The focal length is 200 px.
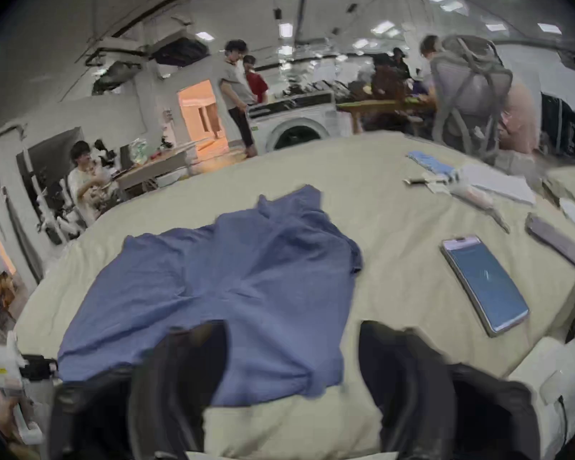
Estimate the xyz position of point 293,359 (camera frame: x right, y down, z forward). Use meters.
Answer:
(0.005, 0.116, 0.158)

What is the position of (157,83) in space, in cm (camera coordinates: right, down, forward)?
(-385.7, -430.8, 415.9)

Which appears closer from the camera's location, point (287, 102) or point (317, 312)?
point (317, 312)

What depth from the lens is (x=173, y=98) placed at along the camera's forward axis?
15.514ft

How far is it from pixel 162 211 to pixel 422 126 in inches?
57.57

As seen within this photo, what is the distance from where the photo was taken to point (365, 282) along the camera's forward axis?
230 mm

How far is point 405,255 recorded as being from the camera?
0.24 m

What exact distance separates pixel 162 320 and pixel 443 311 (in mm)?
348

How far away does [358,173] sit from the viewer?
51.0 cm

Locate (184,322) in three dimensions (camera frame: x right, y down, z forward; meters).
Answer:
(-0.132, 0.117, 0.222)

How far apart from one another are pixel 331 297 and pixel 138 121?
6.78m

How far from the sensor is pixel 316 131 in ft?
4.17

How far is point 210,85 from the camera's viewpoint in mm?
4758

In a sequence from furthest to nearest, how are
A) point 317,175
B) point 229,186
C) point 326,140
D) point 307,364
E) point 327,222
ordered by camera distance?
point 326,140
point 229,186
point 317,175
point 327,222
point 307,364

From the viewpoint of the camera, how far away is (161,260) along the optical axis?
0.35m

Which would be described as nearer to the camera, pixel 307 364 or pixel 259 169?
pixel 307 364

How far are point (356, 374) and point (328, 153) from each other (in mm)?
758

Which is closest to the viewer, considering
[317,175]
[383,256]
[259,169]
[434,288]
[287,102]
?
[434,288]

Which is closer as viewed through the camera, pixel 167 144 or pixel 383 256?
pixel 383 256

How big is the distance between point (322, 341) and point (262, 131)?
1346 mm

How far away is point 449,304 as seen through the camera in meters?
0.17

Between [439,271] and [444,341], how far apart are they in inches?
3.81

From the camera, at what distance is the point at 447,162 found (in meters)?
0.47
